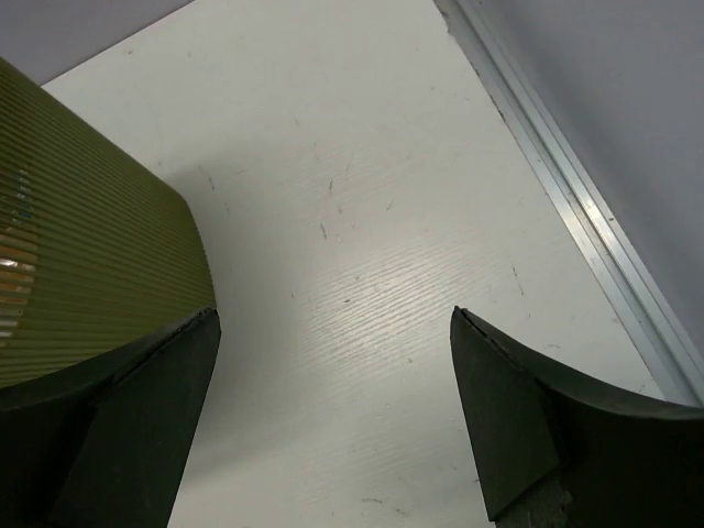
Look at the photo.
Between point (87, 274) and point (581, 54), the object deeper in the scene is point (581, 54).
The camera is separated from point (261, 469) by 364 millimeters.
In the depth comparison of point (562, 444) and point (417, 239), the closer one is point (562, 444).
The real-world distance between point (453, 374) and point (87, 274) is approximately 268 millimeters.
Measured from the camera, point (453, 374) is 345 millimeters away.
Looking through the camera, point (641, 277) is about 335 millimeters away.
